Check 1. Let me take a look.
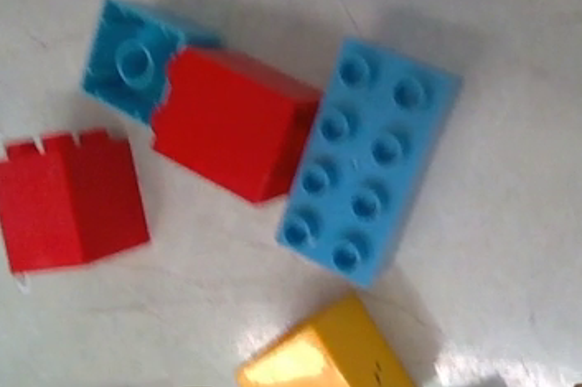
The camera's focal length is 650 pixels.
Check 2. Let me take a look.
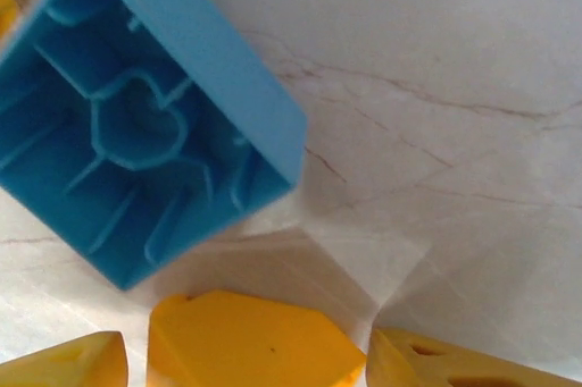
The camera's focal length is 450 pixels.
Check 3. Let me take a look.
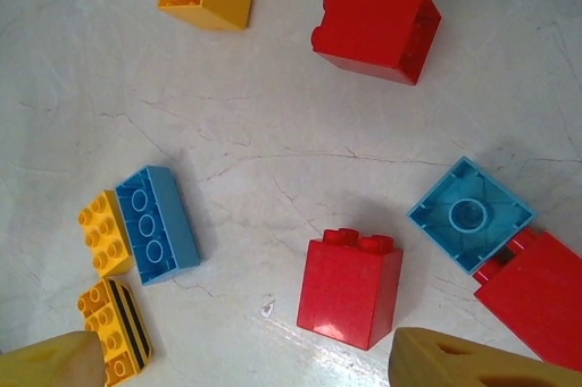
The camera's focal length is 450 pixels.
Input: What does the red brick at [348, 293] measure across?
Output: 4.0 centimetres
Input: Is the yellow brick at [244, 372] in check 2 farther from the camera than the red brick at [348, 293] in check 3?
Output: nope
